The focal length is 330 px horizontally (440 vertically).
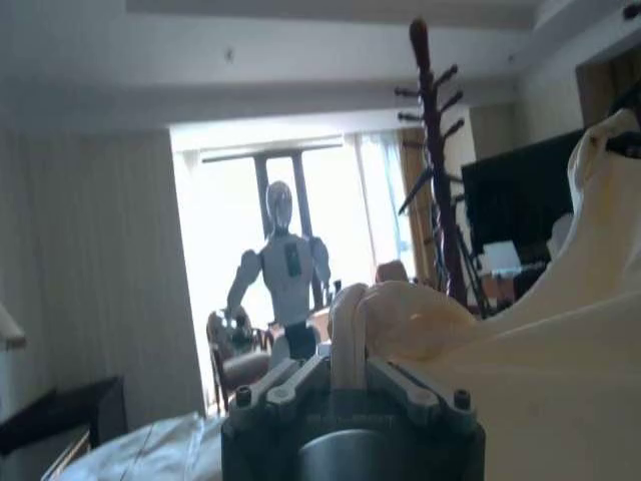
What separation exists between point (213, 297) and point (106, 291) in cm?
132.3

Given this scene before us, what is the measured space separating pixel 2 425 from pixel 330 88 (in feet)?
11.501

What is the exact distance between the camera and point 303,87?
12.098 feet

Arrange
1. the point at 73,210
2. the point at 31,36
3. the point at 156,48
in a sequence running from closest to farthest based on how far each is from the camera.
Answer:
the point at 31,36
the point at 156,48
the point at 73,210

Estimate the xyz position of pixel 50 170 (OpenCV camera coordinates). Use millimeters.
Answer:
(-2439, -485, 2867)

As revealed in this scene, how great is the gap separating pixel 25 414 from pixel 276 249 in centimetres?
196.0

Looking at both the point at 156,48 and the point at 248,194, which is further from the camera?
the point at 248,194

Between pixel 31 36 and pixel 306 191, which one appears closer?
pixel 31 36

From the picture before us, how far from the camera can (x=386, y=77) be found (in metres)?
4.046

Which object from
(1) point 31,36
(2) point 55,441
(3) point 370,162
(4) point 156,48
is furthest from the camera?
(3) point 370,162

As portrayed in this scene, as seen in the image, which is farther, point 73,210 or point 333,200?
point 333,200

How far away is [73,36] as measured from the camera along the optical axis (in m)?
2.270

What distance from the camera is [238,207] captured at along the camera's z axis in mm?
4496

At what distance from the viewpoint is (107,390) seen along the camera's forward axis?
2.476 metres

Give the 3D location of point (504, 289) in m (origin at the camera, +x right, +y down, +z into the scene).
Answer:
(1.895, 0.360, 3.429)

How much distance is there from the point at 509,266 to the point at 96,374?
4.050 metres

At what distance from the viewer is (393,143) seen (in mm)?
5396

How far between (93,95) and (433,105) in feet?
9.953

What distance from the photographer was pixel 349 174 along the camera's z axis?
517.8cm

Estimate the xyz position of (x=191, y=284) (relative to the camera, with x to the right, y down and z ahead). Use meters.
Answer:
(-1.369, 0.310, 3.330)

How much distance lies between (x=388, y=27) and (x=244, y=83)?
148.5 cm

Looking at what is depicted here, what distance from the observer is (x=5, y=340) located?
4.934 ft

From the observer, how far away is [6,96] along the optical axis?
259.2 centimetres
